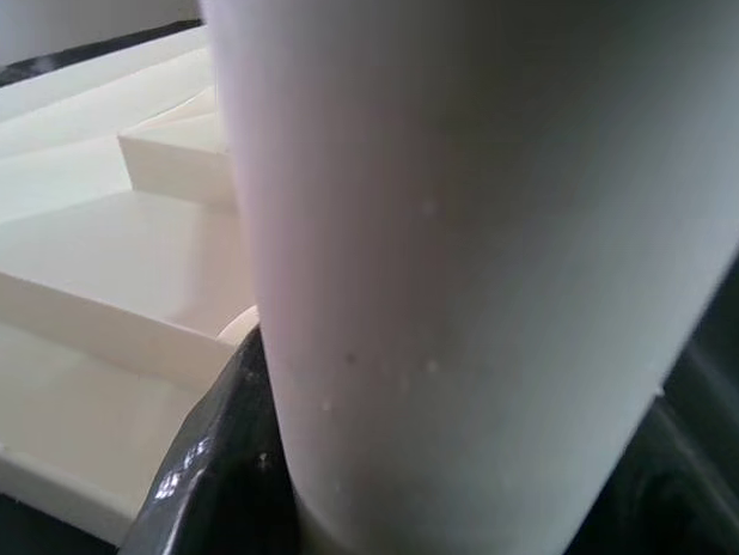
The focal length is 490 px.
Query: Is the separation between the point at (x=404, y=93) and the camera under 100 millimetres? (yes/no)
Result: Yes
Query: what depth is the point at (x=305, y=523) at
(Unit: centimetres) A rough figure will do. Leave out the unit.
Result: 6
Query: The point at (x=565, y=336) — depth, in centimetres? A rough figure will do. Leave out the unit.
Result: 5
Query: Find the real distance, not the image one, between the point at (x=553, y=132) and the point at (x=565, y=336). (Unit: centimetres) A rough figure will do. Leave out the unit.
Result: 2
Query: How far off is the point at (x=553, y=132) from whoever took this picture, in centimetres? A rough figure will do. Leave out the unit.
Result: 4
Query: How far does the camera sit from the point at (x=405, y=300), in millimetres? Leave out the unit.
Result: 54
